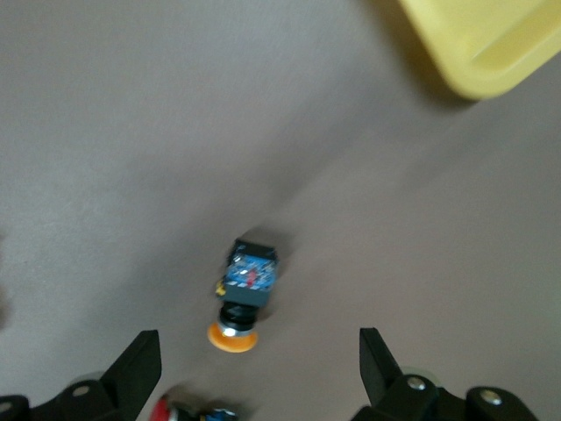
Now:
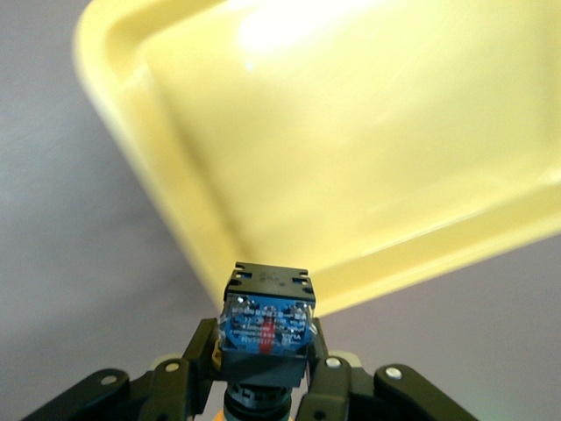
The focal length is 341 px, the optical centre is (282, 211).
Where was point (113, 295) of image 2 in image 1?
[286, 123]
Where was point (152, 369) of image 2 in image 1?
on the gripper
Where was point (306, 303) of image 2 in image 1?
moved
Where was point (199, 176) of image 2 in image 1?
out of view
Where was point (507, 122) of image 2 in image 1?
out of view
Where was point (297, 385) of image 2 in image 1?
moved
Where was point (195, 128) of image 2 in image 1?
out of view
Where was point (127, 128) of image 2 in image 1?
out of view
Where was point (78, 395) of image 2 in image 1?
on the gripper
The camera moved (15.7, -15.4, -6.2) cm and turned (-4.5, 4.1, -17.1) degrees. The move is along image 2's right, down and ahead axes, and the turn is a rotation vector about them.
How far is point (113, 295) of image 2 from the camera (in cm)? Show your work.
Same point in image 1: (286, 123)
Lens distortion: small
Without the rotation = (286, 123) rotated by (4.5, -4.1, 17.1) degrees = (292, 96)
Parallax in y = 96 - 295 = -199 px
Pixels from centre = 96 - 211 = -115 px
Depth = (focal length · move down - pixels from centre · move ahead) / parallax = (341 · (-15.4) - (-115) · (-6.2)) / (-199) = (-5251.4 - 713) / (-199) = -5964.4 / (-199) = 30.0 cm
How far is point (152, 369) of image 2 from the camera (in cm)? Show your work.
Same point in image 1: it moves with the camera, so can't triangulate
Estimated depth ≈ 11.6 cm
